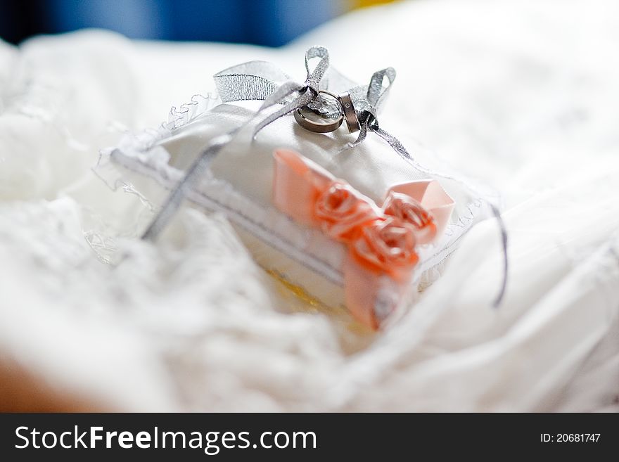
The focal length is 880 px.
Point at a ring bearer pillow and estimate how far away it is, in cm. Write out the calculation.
Position in the image: (311, 195)
Edge pixels: (125, 136), (457, 243)
Apparent size = √((457 - 125)² + (243 - 136)²) = 349 px
True size ≈ 13.8 cm
Distance from the camera = focal length · true size / apparent size = 880 · 13.8 / 349 = 34.8 cm
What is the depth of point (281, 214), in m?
0.346
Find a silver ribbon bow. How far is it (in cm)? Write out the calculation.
Position in the image: (272, 86)
Edge pixels: (219, 91), (321, 79)
Apparent size = √((321 - 219)² + (91 - 79)²) = 103 px
True size ≈ 4.6 cm
Distance from the camera = focal length · true size / apparent size = 880 · 4.6 / 103 = 39.3 cm
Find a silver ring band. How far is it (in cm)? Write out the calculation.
Position in the image: (317, 125)
Edge pixels: (297, 122), (343, 116)
Apparent size = √((343 - 297)² + (122 - 116)²) = 46 px
True size ≈ 2.0 cm
Distance from the camera = focal length · true size / apparent size = 880 · 2.0 / 46 = 38.3 cm
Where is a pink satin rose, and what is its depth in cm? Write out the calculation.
Position in the image: (387, 247)
Edge pixels: (354, 242), (416, 253)
Apparent size = √((416 - 354)² + (253 - 242)²) = 63 px
True size ≈ 2.4 cm
Distance from the camera = focal length · true size / apparent size = 880 · 2.4 / 63 = 33.5 cm
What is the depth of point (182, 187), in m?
0.342
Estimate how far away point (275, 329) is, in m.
0.310
